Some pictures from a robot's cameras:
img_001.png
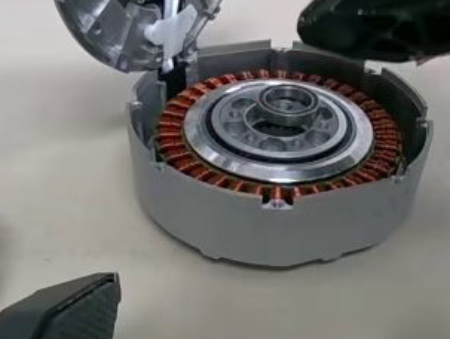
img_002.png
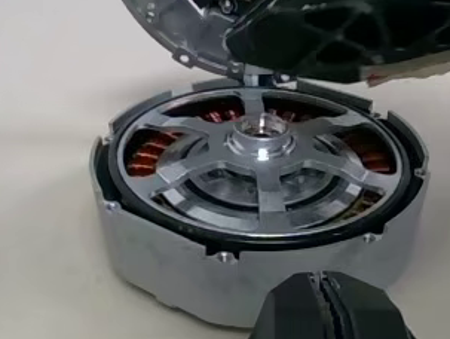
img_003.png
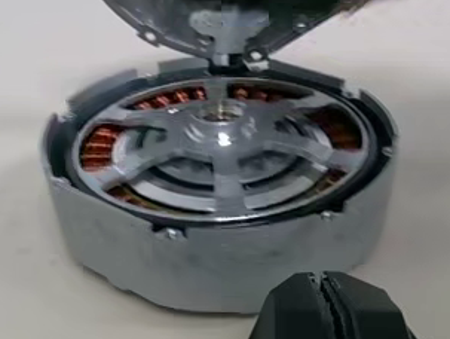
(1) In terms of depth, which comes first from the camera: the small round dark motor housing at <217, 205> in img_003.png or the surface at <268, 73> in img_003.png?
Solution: small round dark motor housing at <217, 205> in img_003.png
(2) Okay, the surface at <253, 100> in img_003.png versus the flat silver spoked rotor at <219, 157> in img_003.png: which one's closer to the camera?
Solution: flat silver spoked rotor at <219, 157> in img_003.png
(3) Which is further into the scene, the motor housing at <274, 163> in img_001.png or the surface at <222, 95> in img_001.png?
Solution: surface at <222, 95> in img_001.png
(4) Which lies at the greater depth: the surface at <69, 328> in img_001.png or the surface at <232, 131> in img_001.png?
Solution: surface at <232, 131> in img_001.png
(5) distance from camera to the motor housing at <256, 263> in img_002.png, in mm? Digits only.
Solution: 136
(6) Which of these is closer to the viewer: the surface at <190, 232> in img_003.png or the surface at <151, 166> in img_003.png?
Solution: surface at <190, 232> in img_003.png
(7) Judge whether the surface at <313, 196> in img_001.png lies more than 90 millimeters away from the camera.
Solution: yes
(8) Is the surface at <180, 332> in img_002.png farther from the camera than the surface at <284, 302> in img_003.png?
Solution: yes
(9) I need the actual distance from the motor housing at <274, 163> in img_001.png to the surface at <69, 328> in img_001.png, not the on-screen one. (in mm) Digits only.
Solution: 103
